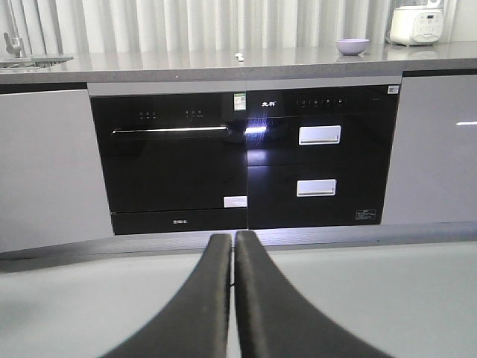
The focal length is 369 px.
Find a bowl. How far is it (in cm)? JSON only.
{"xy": [352, 46], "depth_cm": 152.7}
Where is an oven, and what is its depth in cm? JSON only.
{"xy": [171, 157], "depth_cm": 143.9}
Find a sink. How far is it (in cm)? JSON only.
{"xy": [31, 61], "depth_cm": 170.3}
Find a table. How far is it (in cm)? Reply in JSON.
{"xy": [150, 72], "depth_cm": 131.2}
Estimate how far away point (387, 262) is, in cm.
155.6
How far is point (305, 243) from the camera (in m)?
1.65
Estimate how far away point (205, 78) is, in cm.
132.4
